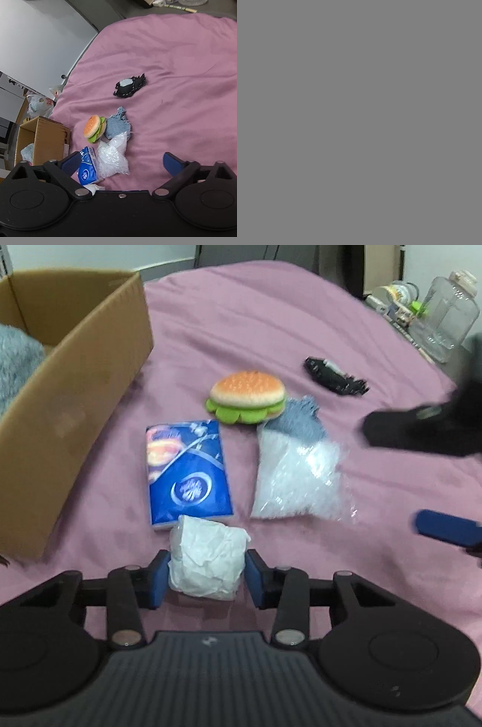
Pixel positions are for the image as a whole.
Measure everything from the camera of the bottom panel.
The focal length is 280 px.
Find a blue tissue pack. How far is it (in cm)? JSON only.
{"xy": [187, 474], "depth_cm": 17.0}
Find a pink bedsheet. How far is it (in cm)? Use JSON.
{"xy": [287, 326], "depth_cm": 26.8}
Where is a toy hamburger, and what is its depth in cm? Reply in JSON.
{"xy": [247, 395], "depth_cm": 18.9}
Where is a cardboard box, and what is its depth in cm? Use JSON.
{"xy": [69, 419], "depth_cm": 14.2}
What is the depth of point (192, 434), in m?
0.182
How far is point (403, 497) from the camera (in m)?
0.198
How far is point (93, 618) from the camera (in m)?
0.146
